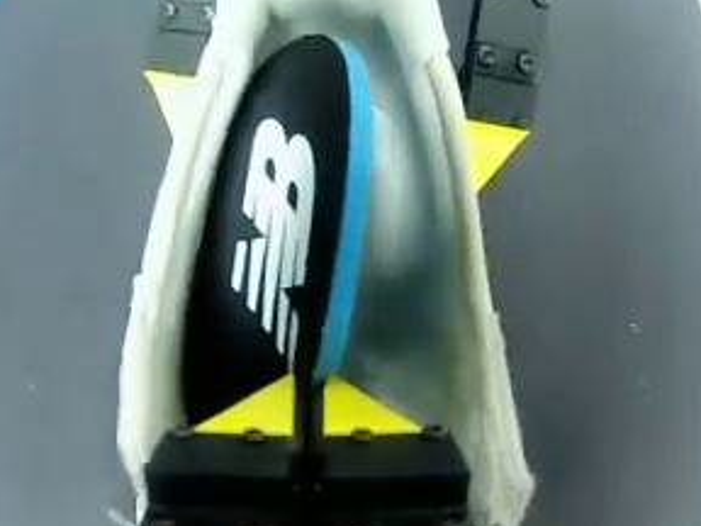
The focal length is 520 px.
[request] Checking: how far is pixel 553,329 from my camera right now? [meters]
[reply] 0.191 m.
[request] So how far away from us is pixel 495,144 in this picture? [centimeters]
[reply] 14.3 cm.
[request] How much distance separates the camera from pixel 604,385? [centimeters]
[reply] 18.9 cm.
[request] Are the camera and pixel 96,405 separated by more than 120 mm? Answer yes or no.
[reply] Yes.
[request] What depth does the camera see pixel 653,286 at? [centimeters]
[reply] 19.6 cm.
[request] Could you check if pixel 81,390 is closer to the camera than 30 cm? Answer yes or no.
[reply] Yes.
